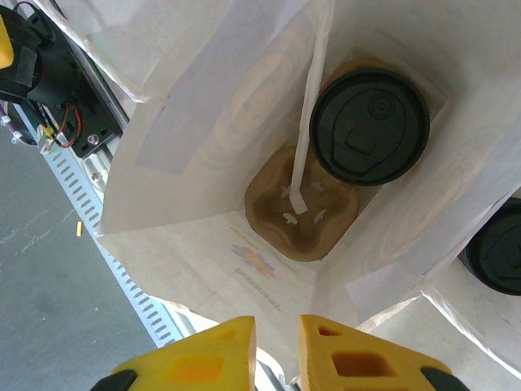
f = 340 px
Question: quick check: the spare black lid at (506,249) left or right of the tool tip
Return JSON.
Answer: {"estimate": "right"}

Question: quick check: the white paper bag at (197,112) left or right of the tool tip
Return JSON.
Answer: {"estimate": "left"}

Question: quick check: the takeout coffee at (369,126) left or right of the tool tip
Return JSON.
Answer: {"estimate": "right"}

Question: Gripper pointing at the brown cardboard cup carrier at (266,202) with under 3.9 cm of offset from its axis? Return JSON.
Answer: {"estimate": false}

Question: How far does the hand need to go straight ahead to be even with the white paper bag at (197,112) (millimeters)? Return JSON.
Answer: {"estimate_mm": 119}

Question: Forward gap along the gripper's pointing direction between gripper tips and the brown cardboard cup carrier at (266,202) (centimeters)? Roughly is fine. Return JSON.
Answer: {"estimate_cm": 27}

